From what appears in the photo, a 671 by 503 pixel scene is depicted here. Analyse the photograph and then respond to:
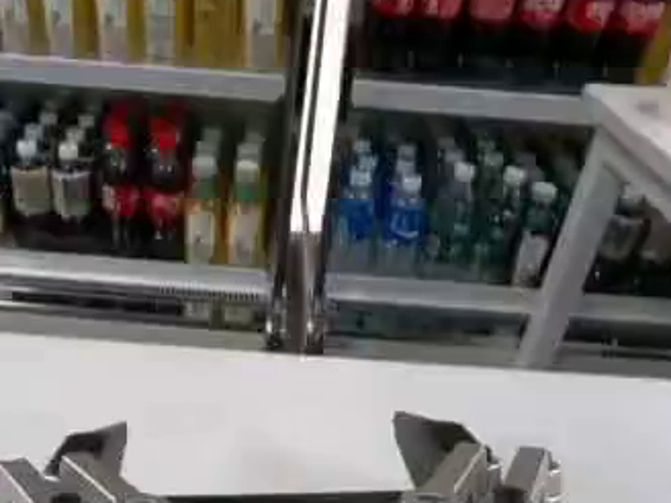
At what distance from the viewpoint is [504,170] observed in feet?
3.784

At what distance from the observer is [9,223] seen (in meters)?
1.099

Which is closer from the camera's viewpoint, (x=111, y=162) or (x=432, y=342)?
(x=111, y=162)

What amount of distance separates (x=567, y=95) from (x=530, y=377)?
814 mm

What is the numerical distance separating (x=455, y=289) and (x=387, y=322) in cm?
12.9

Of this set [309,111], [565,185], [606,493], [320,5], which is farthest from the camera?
[565,185]

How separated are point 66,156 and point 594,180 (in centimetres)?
77.5

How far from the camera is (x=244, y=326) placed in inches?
46.01

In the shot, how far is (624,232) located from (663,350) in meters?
0.232

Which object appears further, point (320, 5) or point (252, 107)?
point (252, 107)

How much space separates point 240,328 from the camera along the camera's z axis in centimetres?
116.7

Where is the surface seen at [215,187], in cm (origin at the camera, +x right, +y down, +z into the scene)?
(-19.6, -10.4, 109.3)

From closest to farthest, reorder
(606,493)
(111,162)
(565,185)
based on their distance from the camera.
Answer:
(606,493)
(111,162)
(565,185)

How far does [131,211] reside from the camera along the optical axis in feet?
3.590

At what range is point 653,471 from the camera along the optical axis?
31.3 cm

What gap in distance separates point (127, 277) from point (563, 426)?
34.69 inches

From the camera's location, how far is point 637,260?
1204 mm

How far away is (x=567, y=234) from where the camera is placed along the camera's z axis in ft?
3.236

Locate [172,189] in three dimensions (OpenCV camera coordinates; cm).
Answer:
(-26.6, -10.1, 108.6)

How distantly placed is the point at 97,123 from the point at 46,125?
0.087m

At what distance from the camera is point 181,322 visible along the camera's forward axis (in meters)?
1.156

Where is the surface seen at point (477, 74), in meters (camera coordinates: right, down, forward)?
(0.209, -0.264, 1.067)

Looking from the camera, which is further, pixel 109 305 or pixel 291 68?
pixel 109 305
